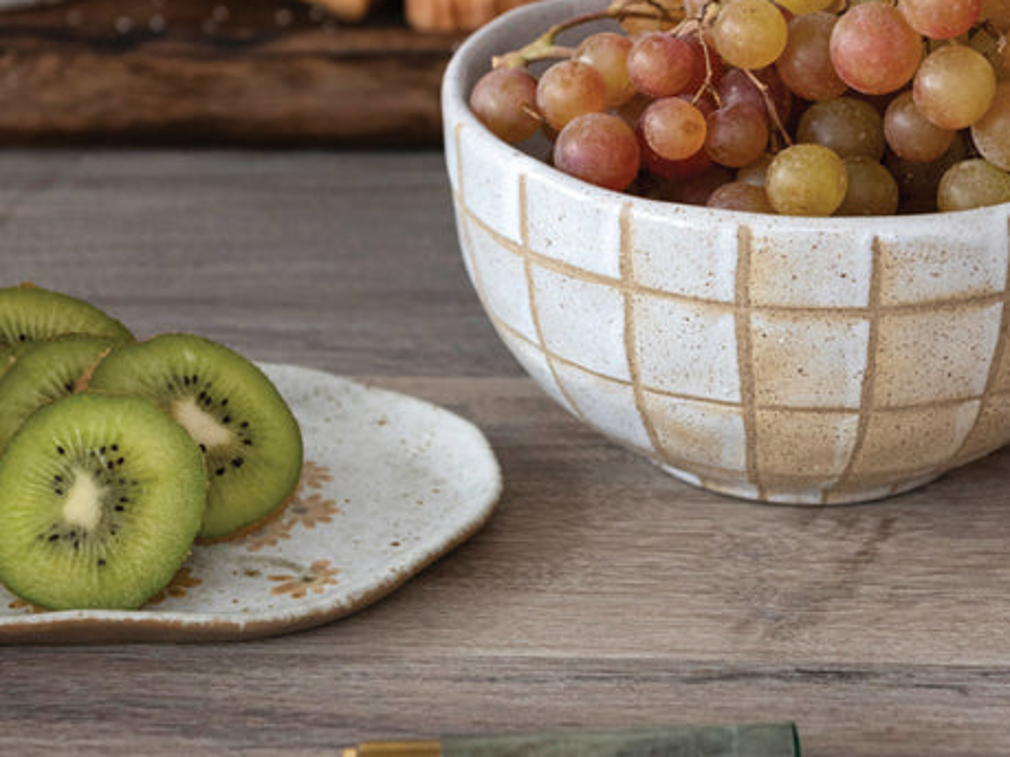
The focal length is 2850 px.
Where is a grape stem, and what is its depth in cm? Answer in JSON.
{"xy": [670, 14], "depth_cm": 59.7}
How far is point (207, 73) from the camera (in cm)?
79.3
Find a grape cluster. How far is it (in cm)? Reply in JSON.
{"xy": [874, 40], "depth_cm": 54.2}
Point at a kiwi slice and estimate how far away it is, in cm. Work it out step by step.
Pixel: (216, 421)
Edges: (148, 342), (284, 500)
Size in the image = √((284 - 148)² + (500 - 342)²) = 208 px
Physical size ≈ 4.2 cm
Distance = focal length · physical size / size in the image = 2850 · 4.2 / 208 = 57.5 cm
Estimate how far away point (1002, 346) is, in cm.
55.7
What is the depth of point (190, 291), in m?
0.694
